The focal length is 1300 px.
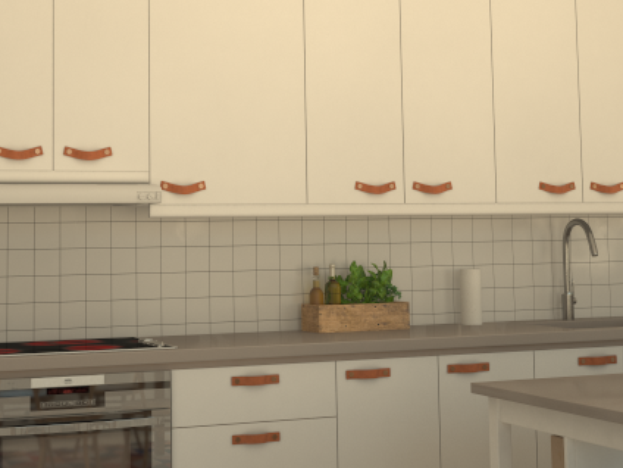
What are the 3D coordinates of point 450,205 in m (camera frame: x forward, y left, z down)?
(5.03, -0.53, -0.11)

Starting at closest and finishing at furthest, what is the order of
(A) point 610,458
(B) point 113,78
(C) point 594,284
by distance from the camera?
(A) point 610,458, (B) point 113,78, (C) point 594,284

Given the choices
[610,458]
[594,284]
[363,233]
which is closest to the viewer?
[610,458]

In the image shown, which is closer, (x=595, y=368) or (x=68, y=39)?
(x=68, y=39)

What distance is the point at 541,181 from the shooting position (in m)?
5.20

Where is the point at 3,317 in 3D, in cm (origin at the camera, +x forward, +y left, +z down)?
(467, 110, 30)

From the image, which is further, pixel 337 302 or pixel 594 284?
pixel 594 284

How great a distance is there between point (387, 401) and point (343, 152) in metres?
0.92

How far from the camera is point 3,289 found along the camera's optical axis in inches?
184

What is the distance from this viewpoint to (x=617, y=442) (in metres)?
3.33

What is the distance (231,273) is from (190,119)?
0.70 meters

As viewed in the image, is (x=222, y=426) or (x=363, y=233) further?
(x=363, y=233)

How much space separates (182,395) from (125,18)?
4.30 ft

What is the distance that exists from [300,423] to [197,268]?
2.56 feet

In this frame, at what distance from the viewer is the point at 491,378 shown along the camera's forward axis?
15.9 ft

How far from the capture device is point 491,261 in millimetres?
5487

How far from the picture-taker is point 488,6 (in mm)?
5109

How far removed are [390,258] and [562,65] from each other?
104cm

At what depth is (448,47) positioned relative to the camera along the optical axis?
5.03 meters

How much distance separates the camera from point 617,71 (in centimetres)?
535

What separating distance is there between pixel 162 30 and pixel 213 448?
1.45 metres

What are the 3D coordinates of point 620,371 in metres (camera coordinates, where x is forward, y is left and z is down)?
(5.06, -1.17, 0.51)

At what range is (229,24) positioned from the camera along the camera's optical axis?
4668mm
